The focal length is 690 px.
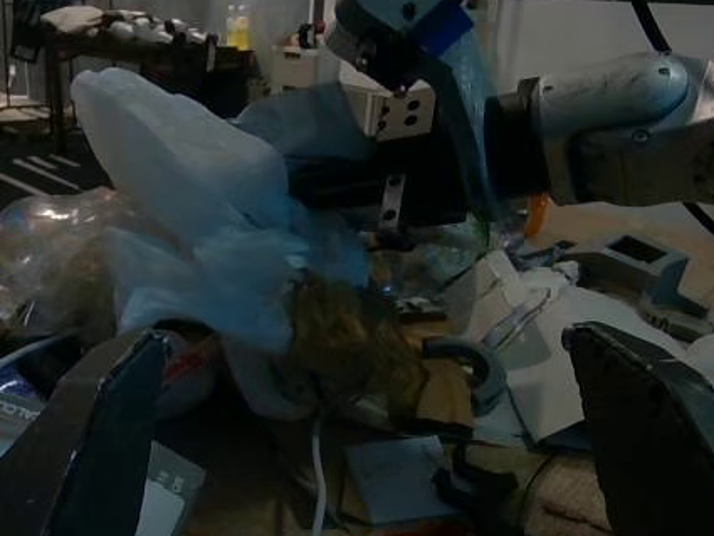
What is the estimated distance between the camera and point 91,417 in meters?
0.076

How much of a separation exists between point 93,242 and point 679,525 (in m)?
0.315

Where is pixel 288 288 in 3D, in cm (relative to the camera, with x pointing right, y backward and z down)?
(-3.1, -29.7, 0.9)

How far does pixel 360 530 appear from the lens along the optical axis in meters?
0.289

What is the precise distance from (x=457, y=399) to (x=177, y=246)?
0.180 meters

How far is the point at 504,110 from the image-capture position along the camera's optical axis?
0.982 ft

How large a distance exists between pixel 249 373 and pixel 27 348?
10.7 centimetres

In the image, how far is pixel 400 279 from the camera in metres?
0.499

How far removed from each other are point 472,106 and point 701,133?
0.085m

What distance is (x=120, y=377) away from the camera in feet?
0.282

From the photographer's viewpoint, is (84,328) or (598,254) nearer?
(84,328)

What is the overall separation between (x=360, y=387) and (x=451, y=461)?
0.066 m

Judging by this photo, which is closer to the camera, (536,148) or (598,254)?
(536,148)

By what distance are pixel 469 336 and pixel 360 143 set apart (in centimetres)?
19.4

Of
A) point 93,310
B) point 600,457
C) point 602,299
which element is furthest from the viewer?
point 602,299

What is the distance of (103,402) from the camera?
0.260 ft

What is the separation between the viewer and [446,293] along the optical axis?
523 mm

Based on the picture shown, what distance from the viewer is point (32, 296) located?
329mm

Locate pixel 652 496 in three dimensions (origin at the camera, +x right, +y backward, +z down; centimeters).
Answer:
(3.6, -8.5, 2.8)

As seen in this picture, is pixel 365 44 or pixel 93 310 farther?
pixel 93 310

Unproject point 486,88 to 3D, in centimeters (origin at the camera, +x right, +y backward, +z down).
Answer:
(5.4, -28.8, -7.6)

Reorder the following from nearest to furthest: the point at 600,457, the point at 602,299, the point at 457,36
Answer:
the point at 600,457
the point at 457,36
the point at 602,299

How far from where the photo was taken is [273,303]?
292mm
